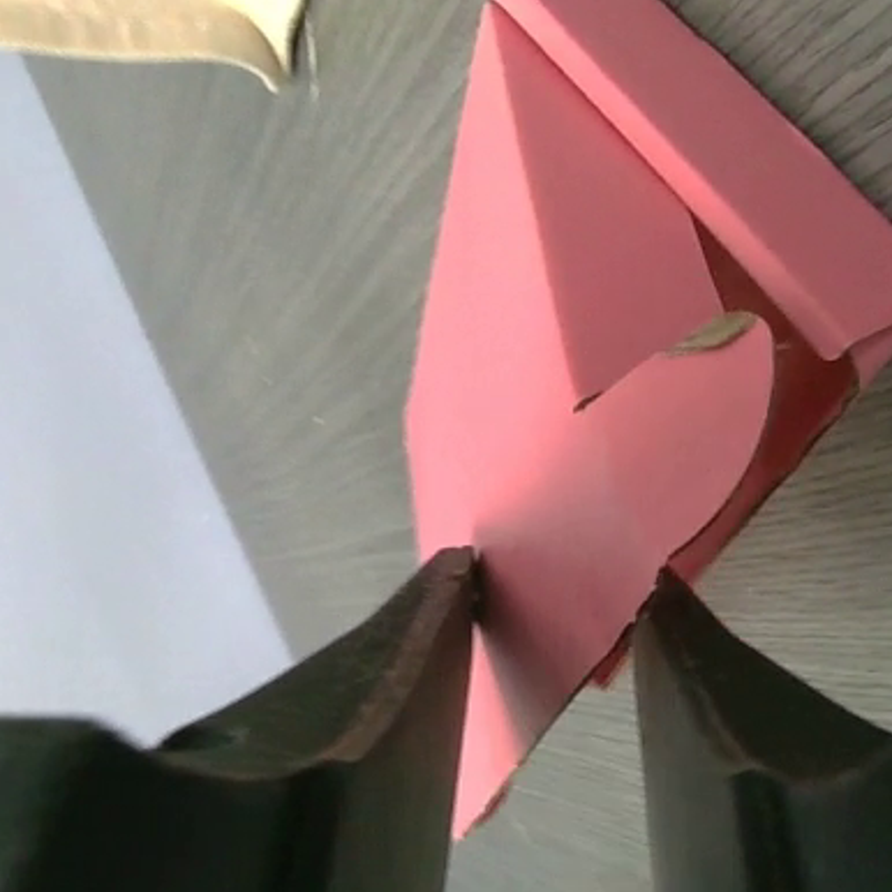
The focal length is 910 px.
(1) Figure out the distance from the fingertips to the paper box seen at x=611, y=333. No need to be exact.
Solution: 0.05 m
